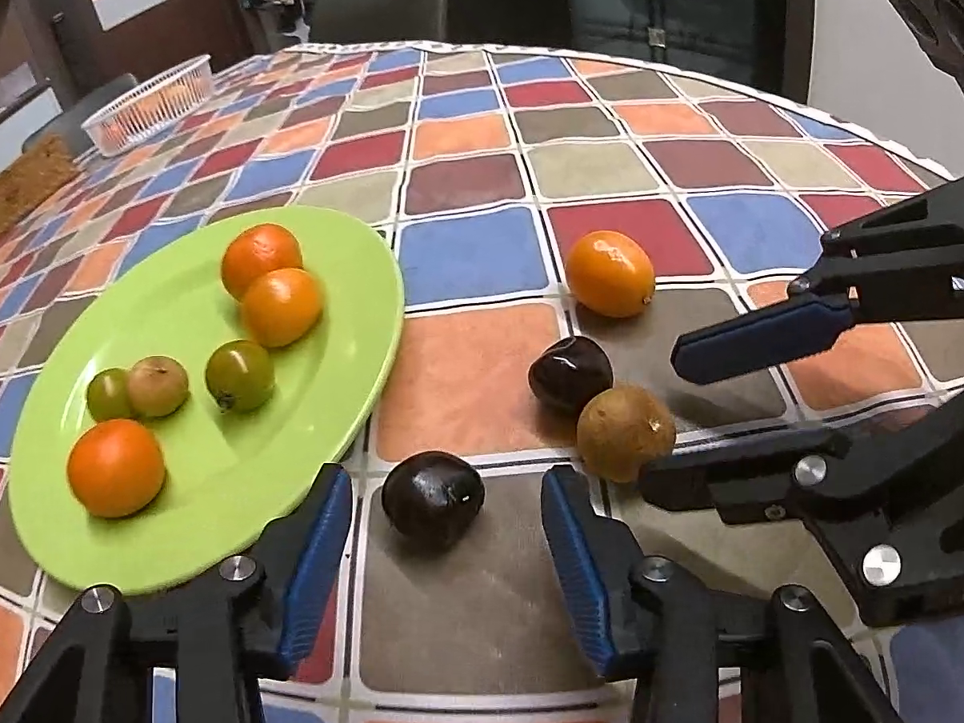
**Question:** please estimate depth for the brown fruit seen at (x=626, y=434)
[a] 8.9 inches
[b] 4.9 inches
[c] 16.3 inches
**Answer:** [b]

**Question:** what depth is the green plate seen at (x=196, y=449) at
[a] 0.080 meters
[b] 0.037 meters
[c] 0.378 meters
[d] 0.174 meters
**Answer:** [d]

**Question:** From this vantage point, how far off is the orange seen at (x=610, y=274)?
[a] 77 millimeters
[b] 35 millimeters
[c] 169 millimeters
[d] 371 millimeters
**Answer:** [c]

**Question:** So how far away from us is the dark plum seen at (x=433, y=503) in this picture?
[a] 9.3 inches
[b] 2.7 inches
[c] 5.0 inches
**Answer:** [c]

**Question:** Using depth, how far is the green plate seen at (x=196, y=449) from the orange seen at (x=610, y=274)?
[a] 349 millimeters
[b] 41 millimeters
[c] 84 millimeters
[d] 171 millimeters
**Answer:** [d]

